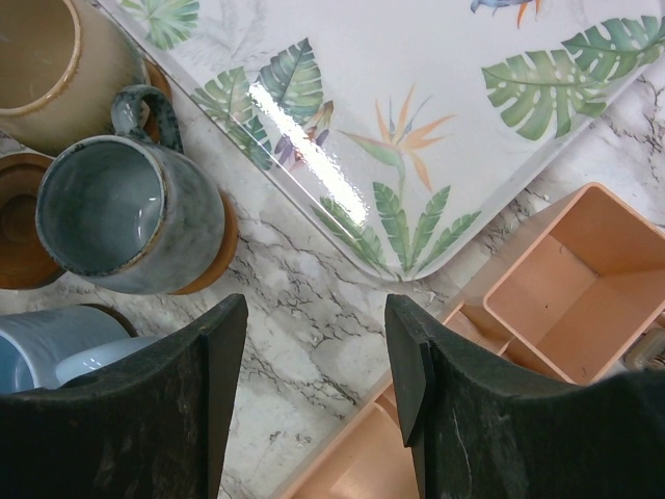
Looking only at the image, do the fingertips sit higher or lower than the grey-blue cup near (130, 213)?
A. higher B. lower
B. lower
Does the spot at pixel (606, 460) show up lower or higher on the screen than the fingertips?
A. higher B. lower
B. lower
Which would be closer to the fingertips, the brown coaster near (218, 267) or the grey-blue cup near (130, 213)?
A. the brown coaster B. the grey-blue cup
A. the brown coaster
